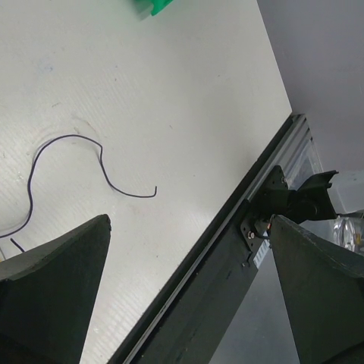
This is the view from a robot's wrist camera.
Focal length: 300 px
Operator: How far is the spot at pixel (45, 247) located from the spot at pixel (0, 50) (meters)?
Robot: 0.259 meters.
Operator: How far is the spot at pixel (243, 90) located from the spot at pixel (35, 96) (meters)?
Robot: 0.383 meters.
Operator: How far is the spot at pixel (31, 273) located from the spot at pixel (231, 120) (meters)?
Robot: 0.490 meters.
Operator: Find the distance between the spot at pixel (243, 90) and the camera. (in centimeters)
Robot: 56.3 centimeters.
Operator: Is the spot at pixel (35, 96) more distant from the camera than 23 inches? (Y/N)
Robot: N.
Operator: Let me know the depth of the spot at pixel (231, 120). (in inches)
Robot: 21.0 inches.
